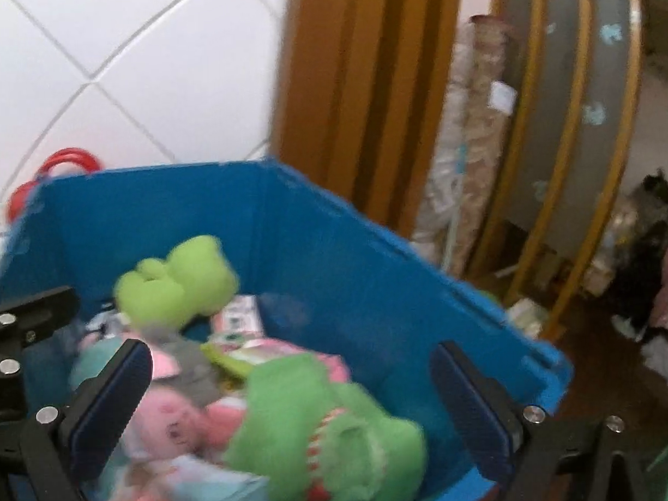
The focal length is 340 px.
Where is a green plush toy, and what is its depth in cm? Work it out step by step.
Pixel: (195, 281)
Edge pixels: (163, 260), (190, 320)
Size in the image = sqrt((190 - 163)^2 + (320 - 260)^2) = 66 px
Physical size ≈ 10.9 cm
Distance from the camera = focal length * physical size / size in the image = 340 * 10.9 / 66 = 56.2 cm
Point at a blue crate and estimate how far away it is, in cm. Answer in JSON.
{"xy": [338, 283], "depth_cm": 42.1}
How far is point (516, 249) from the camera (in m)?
1.29
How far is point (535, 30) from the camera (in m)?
0.81
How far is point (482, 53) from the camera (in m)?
0.84
